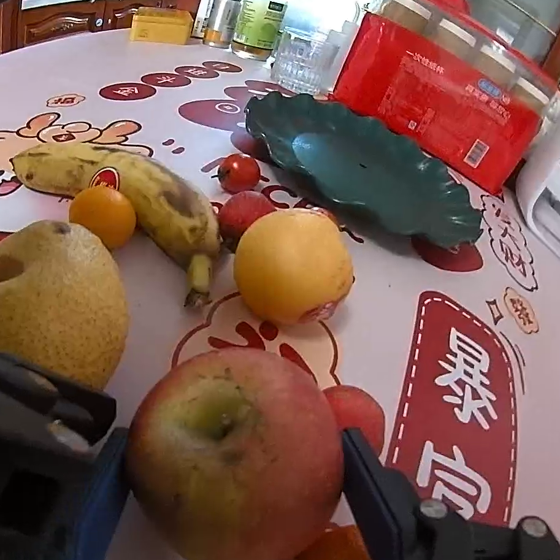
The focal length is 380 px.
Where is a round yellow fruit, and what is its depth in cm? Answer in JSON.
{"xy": [294, 271], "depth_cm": 14.8}
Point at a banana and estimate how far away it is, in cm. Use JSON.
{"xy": [178, 218], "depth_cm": 17.2}
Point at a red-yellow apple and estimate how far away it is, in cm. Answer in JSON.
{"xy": [233, 456], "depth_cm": 8.3}
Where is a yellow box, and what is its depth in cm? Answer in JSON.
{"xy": [154, 24], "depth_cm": 44.7}
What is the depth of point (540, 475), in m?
0.17
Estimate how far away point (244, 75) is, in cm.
42.5
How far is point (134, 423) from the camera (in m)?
0.10
